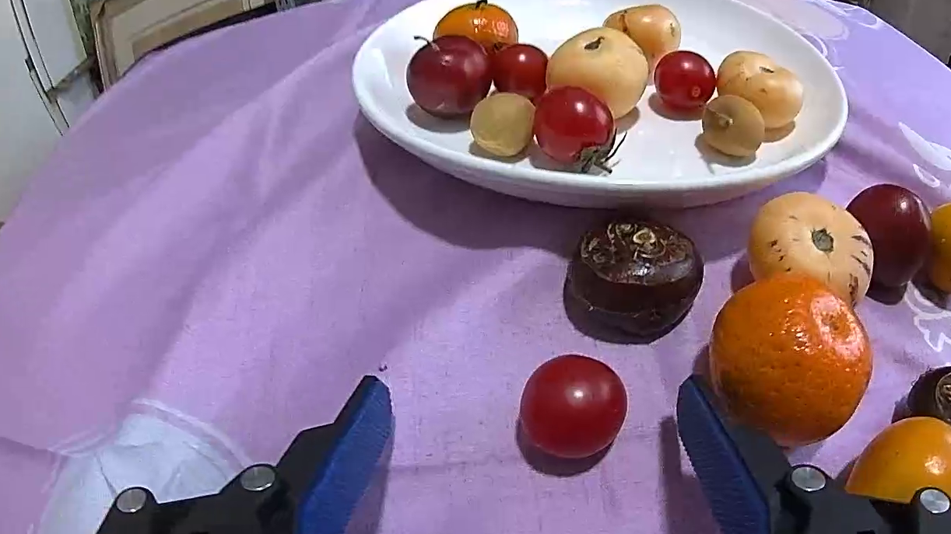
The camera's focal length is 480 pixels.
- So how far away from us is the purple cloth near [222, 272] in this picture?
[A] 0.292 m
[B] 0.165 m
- [B]
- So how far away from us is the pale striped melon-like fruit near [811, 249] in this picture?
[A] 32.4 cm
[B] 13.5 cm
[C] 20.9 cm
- [B]
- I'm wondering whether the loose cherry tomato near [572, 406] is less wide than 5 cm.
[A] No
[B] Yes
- [B]
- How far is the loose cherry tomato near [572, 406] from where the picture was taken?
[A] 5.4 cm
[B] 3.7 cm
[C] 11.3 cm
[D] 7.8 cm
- [C]
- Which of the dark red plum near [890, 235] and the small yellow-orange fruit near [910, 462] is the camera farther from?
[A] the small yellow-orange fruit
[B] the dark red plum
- [B]
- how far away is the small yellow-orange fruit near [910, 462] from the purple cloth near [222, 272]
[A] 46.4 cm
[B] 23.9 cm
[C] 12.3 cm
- [B]
